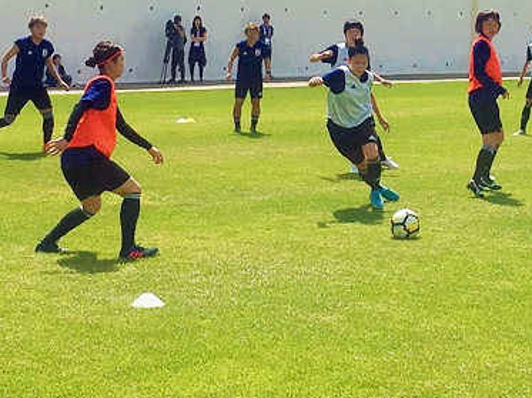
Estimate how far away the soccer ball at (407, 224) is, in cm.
968.0
